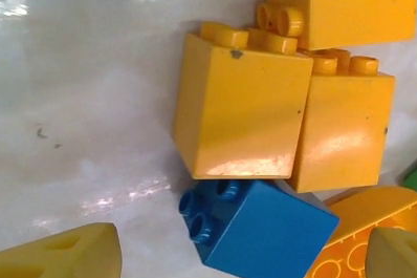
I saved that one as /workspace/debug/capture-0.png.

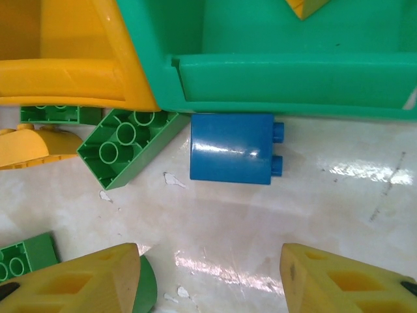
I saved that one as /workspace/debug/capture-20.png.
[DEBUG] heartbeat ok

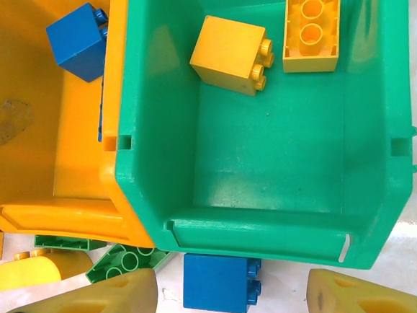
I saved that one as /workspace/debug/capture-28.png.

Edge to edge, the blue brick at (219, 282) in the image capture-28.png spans 0.032m.
